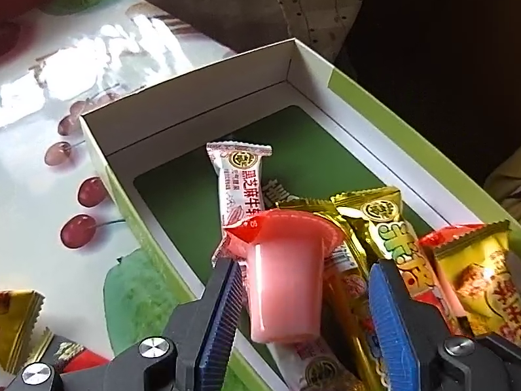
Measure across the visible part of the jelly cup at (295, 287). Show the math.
Real size ~ 4.7 cm
Endpoints: (280, 209), (305, 339)
Apparent size = sqrt((305 - 280)**2 + (339 - 209)**2) = 132 px
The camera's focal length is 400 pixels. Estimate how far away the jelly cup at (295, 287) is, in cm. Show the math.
Distance from the camera = focal length * real size / apparent size = 400 * 4.7 / 132 = 14.2 cm
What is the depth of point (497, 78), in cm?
81.1
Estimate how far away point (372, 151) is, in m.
0.249
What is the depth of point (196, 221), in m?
0.195
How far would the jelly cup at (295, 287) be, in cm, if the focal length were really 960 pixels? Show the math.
Distance from the camera = focal length * real size / apparent size = 960 * 4.7 / 132 = 34.2 cm
